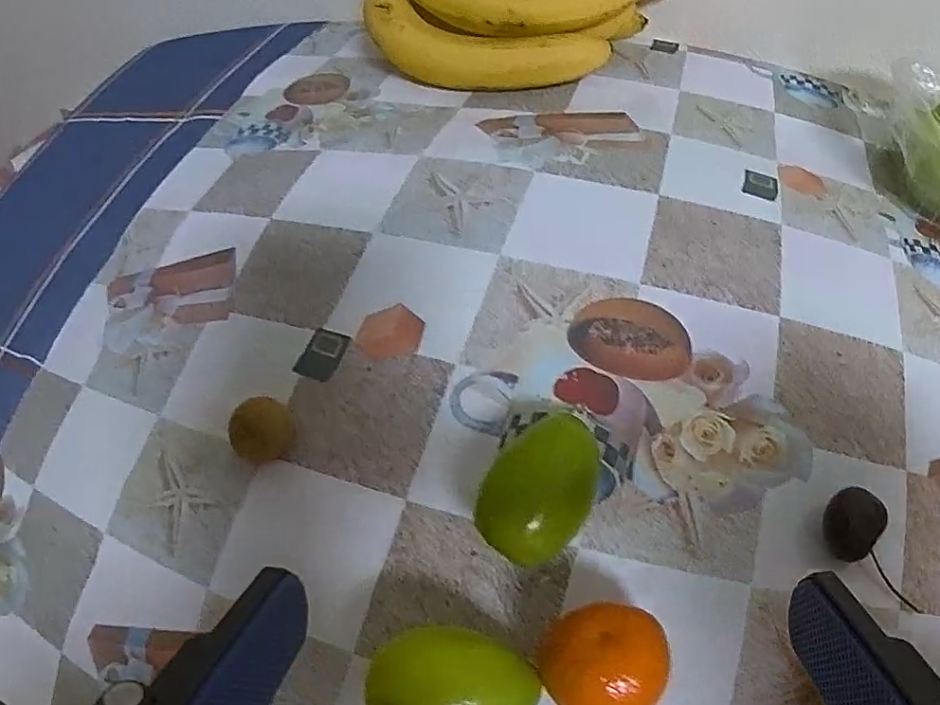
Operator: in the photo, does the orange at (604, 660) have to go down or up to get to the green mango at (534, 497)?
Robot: up
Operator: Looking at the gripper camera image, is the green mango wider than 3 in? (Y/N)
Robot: N
